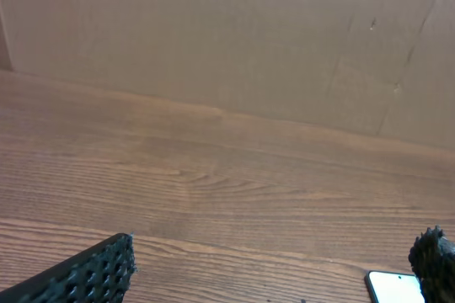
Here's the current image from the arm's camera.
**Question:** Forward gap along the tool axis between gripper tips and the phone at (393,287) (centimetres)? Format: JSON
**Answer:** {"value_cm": 12.3}

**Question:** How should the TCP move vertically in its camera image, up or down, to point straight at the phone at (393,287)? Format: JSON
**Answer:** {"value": "down"}

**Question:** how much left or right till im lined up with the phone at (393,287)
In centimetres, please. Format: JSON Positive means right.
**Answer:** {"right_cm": 13.5}

